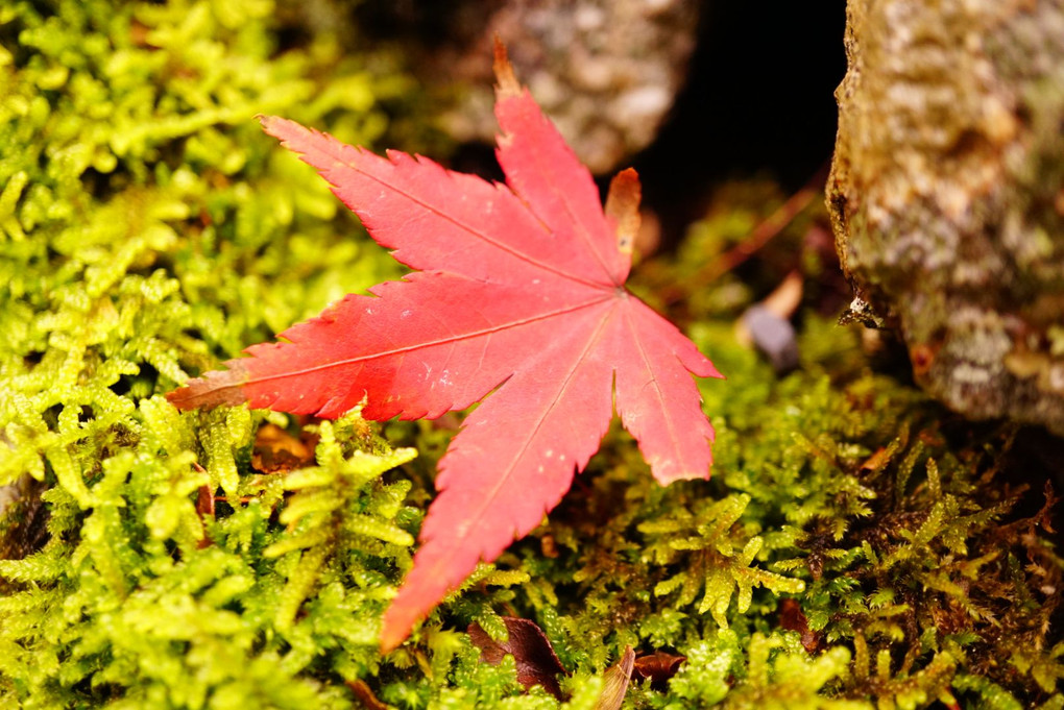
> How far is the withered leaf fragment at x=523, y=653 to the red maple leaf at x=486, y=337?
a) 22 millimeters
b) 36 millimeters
b)
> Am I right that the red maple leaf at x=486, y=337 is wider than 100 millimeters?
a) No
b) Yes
a)
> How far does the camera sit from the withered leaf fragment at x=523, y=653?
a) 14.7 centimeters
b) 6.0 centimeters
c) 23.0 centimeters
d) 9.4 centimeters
d)
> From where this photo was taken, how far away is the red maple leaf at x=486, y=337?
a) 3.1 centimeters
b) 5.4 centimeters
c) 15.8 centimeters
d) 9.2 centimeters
d)
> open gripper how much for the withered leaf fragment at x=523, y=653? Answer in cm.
0.7 centimeters
